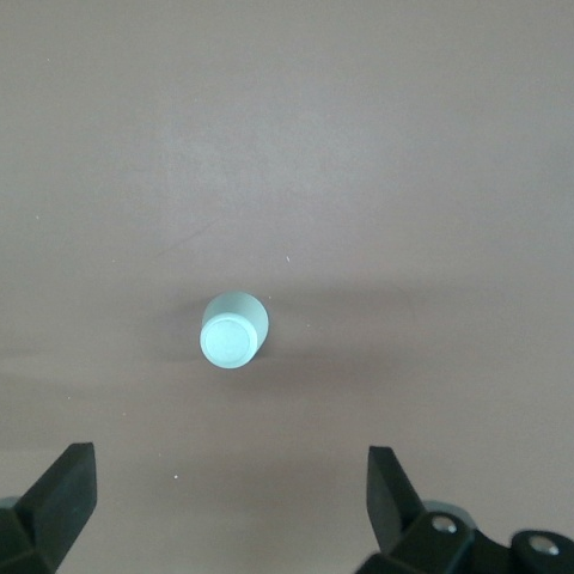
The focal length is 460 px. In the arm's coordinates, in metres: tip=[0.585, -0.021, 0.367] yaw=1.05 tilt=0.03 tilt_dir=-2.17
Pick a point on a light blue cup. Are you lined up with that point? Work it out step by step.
Light blue cup: at (236, 322)
Spot straight below the gripper: (263, 305)
Gap right in the image ≈ -0.024 m
Gap up in the image ≈ -0.005 m
Image right, in the arm's axes = (cos(yaw), sin(yaw)) = (cos(1.05), sin(1.05)) = (0.498, 0.867)
Image up, in the arm's axes = (-sin(yaw), cos(yaw)) = (-0.867, 0.498)
Move = gap right · image right + gap up · image up = -0.024 · (0.498, 0.867) + (-0.005) · (-0.867, 0.498) = (-0.008, -0.023) m
Target = tip + move = (0.585, -0.021) + (-0.008, -0.023) = (0.577, -0.044) m
Length of the move = √((-0.008)² + (-0.023)²) = 0.024 m
Lined up (within 0.02 m)? 0.024 ≥ 0.02, so no
